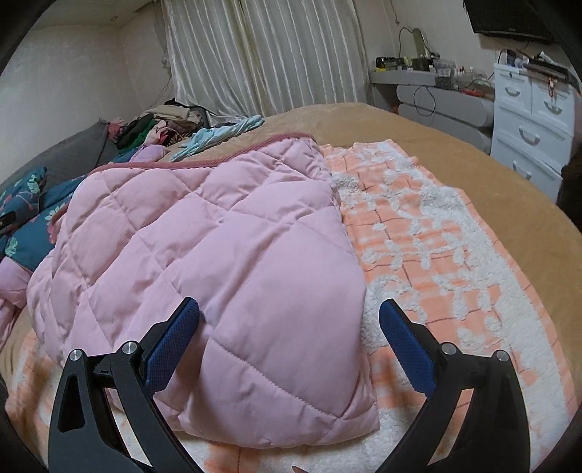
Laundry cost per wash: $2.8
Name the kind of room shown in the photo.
A bedroom
Is the surface at <192, 290> farther from the camera than the point located at <454, 254>, or is it the other way around?
The point located at <454, 254>.
Estimate the true distance between the point located at <454, 254> and the surface at <353, 105>. No need to be exact. Say it as you would aloud.
One hundred twenty-eight centimetres.
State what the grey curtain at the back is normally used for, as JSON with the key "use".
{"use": "covering a window to block light and give privacy"}
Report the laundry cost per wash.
The laundry cost per wash is $2.8.
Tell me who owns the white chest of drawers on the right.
Can't tell from the photo
